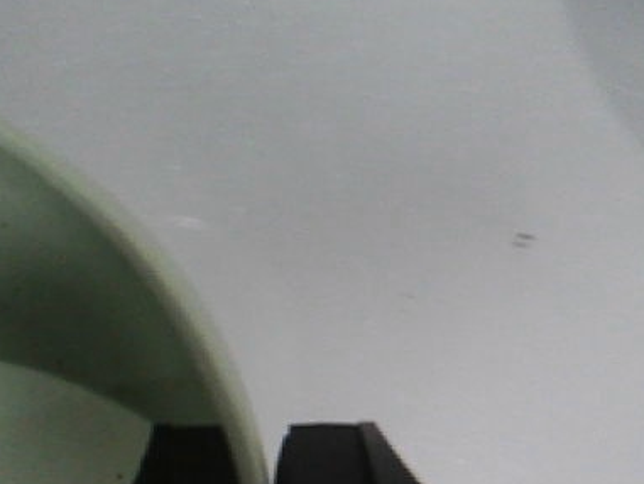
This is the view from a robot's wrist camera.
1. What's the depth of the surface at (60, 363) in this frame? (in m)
That's 0.155 metres.
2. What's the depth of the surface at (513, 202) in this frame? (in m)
That's 0.236 metres.
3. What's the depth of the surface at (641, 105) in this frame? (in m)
That's 0.238 metres.
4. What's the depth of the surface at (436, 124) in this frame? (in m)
That's 0.237 metres.
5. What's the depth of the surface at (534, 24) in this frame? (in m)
That's 0.239 metres.
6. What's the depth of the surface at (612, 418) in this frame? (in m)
That's 0.234 metres.
